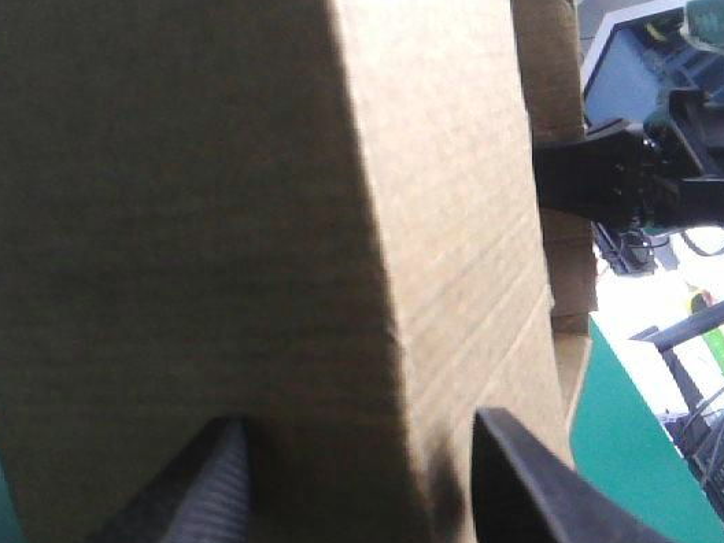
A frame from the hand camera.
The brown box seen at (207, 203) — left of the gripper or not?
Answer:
yep
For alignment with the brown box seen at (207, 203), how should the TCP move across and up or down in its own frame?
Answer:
2.5 cm left, then 4.5 cm up
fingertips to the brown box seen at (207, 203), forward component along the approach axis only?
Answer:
about 0.6 cm
